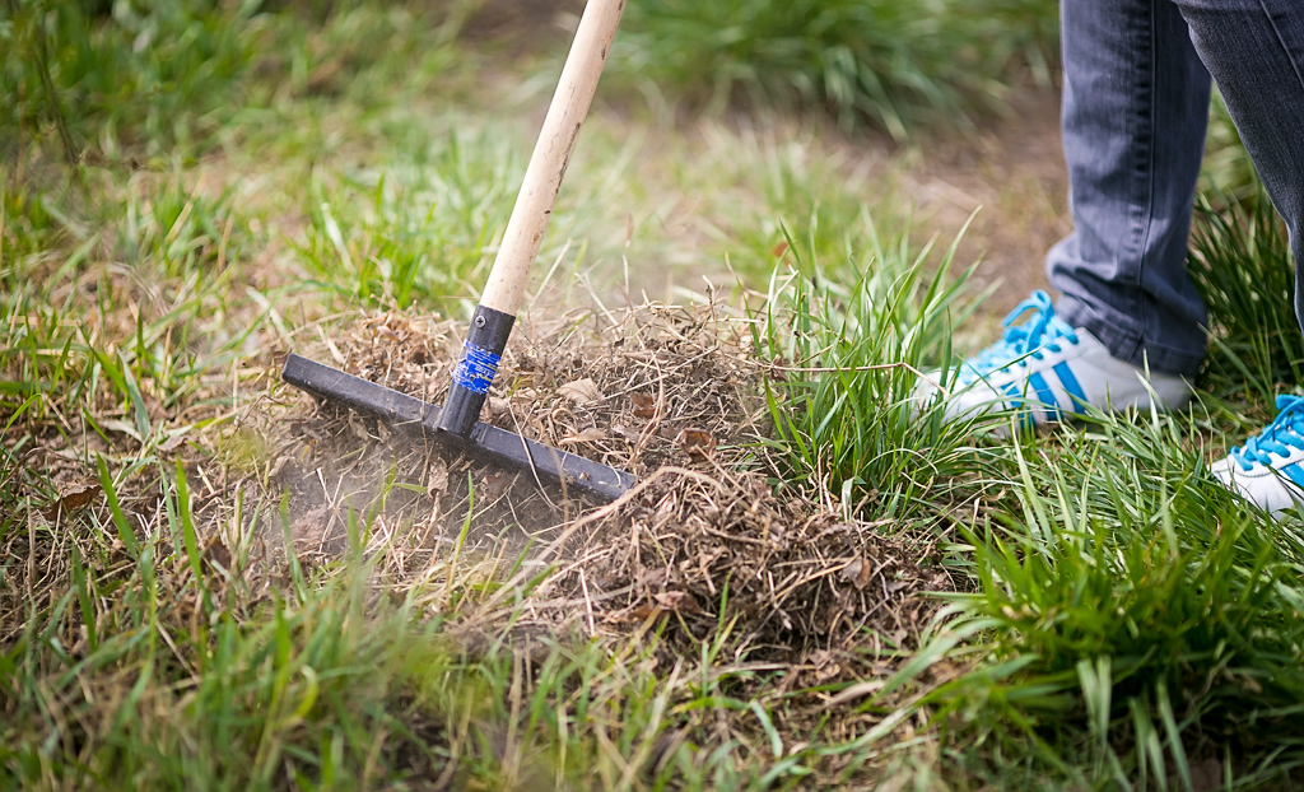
Along the viewing direction, how far away is the pile of dead grass?
[1] 0.866 m
[2] 0.607 m
[3] 1.235 m
[4] 1.763 m
1
The pile of dead grass at [666, 520] from the blue and white sneaker at [1051, 374], distance?
[1] 0.455 m
[2] 1.283 m
[3] 0.764 m
[4] 0.271 m
1
Check the photo: how much farther is the blue and white sneaker at [1051, 374] than pixel [334, 541]?
[1] 0.301 m
[2] 0.157 m
2
Which one is more in the foreground, pixel [651, 664] or pixel [1077, 10]?
[1] pixel [651, 664]
[2] pixel [1077, 10]
1
How far away from the viewer does pixel [1102, 130] sit?
[1] 1.811 m
[2] 5.593 m
[3] 1.030 m
[4] 3.183 m
3
What distance separates pixel [1102, 130] from pixel [651, 664]?
[1] 1.310 m
[2] 0.660 m
2
